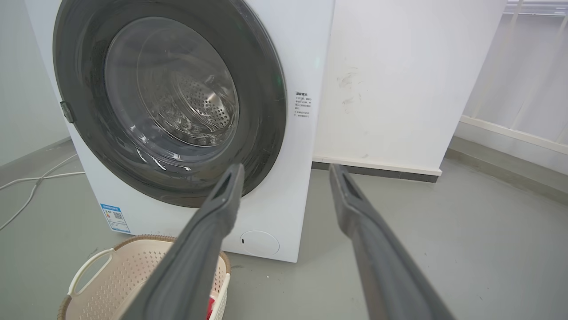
In this picture, how far from the camera is the spot at pixel x=114, y=153 in m? Number only.
=> 0.513
how far between the spot at pixel x=366, y=149 and the spot at pixel x=308, y=56
(in m) Number only.
=> 0.798
Taking depth into account, what's the distance between the spot at pixel x=286, y=54 and the spot at pixel x=114, y=153 in m? Number only.
=> 0.458
Based on this photo, what's the distance between the spot at pixel x=397, y=218 and the spot at pixel x=55, y=267 in m? Number only.
=> 1.170
Given 0.4 m, is the spot at pixel x=397, y=218 nearer the camera than that? Write 1 for yes and 0 for no.
=> 0
